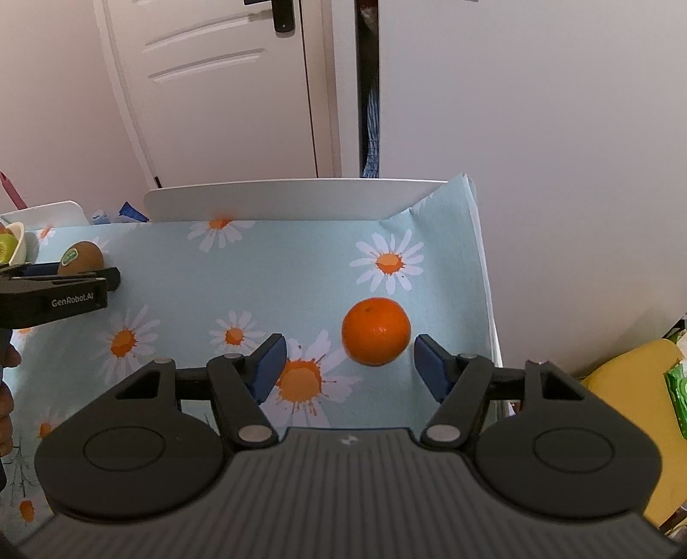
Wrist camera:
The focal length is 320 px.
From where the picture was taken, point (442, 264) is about 7.5 in away.
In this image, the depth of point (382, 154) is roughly 11.3 in.
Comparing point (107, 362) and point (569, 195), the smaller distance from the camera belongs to point (107, 362).
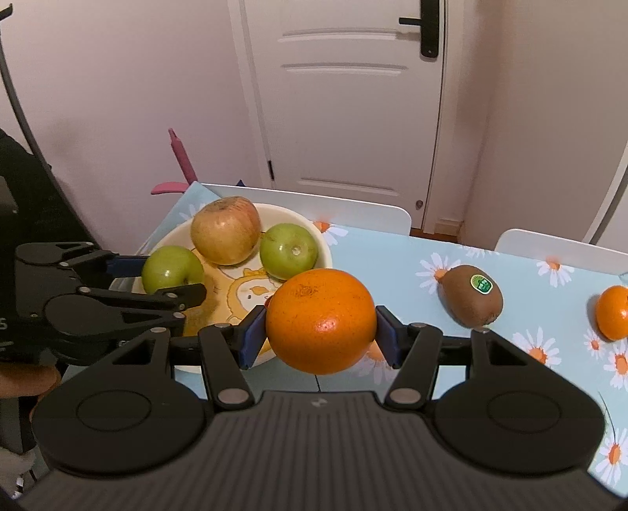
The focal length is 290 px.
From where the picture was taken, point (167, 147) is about 32.6 in away.
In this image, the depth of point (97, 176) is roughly 23.5 in.
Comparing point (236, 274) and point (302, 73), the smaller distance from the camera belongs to point (236, 274).
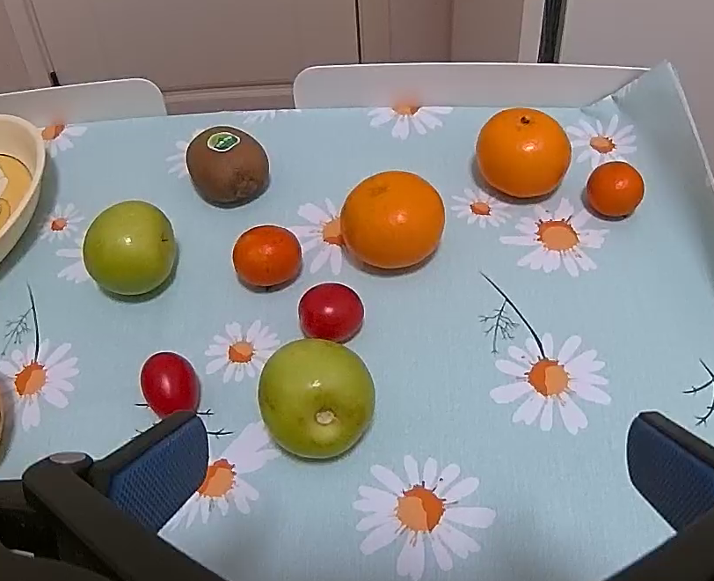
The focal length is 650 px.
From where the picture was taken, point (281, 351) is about 11.7 in away.
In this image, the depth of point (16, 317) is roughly 14.9 in.
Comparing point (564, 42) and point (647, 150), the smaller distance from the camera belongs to point (647, 150).
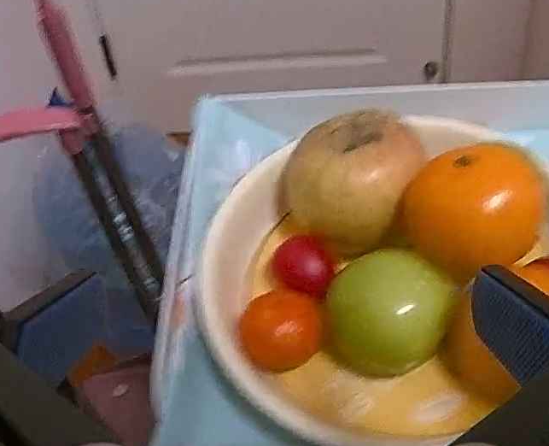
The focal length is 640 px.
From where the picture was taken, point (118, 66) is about 55.4 in away.
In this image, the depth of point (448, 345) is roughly 10.7 in.
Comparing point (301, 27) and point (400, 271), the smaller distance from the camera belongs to point (400, 271).
